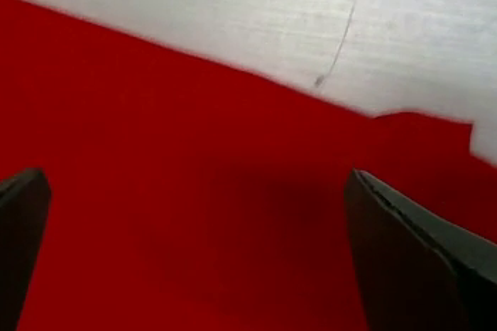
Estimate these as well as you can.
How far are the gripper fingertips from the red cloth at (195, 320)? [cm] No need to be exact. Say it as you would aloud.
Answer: Sixteen centimetres
